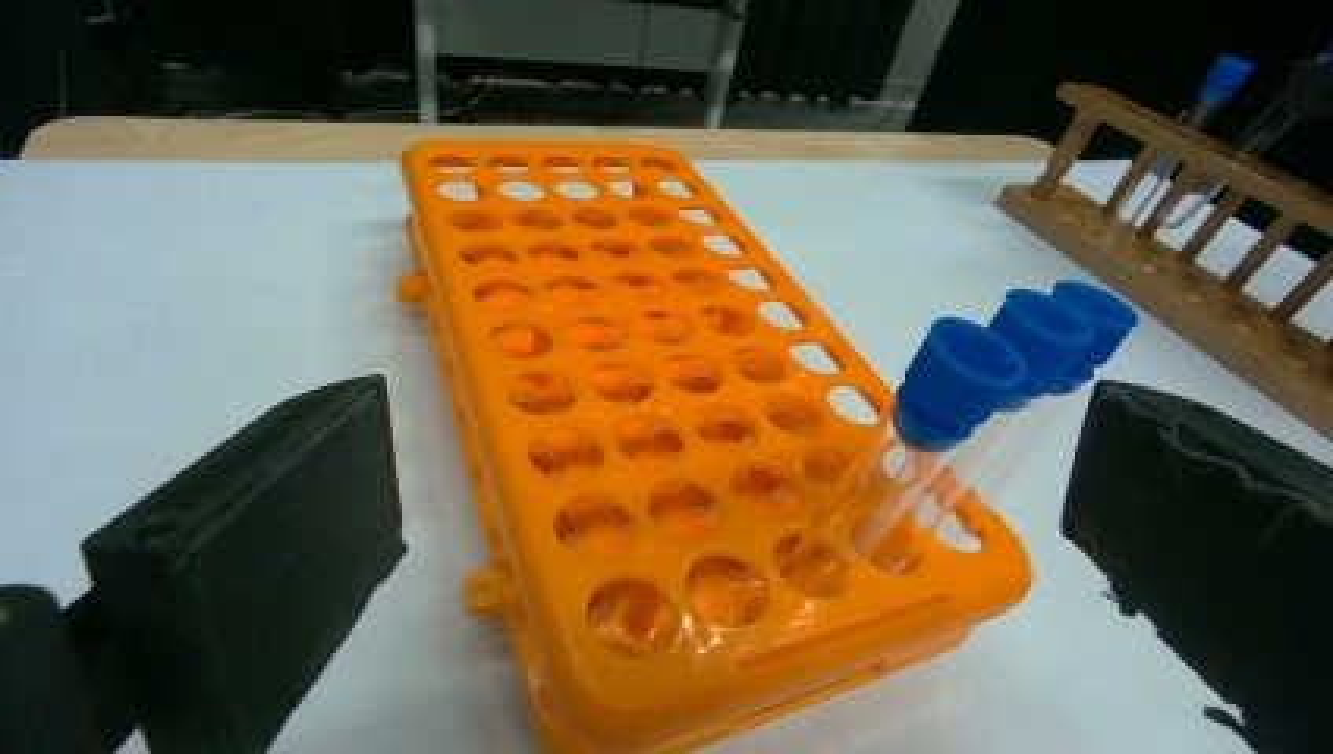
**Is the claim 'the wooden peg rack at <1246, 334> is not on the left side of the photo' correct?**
yes

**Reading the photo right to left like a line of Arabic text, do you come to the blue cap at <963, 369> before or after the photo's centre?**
before

